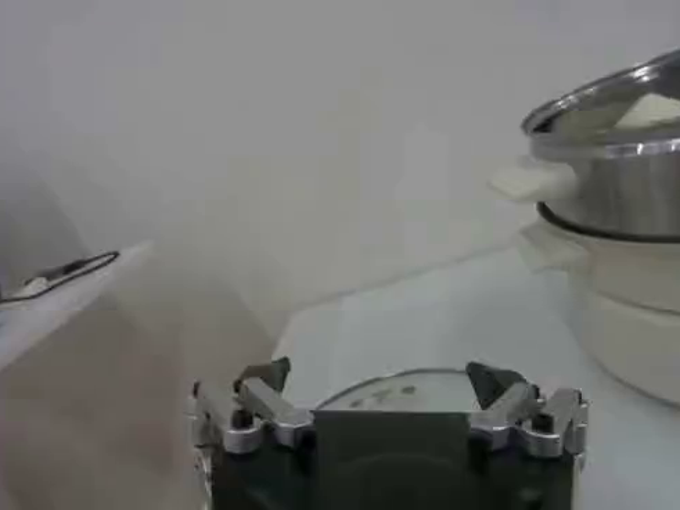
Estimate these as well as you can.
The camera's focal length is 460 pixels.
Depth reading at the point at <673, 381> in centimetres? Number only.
31.5

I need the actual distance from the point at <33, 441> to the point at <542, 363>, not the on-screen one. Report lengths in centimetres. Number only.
110.6

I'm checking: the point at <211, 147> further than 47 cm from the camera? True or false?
true

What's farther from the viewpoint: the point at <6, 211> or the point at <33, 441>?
point at <33, 441>

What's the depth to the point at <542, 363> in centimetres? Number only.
43.5

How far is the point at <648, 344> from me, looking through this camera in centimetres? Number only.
31.9

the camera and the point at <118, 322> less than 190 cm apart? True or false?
true

